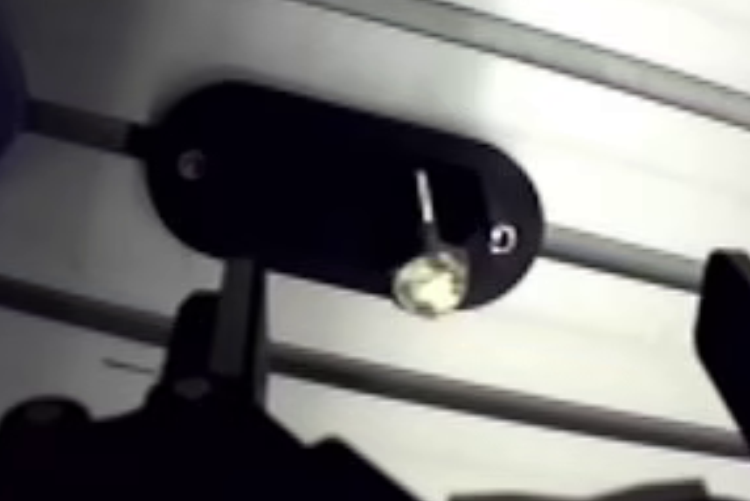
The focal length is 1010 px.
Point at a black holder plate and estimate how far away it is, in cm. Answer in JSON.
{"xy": [279, 166], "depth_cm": 25.0}
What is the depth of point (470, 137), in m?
0.257
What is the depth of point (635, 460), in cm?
28.8
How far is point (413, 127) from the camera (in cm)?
25.6
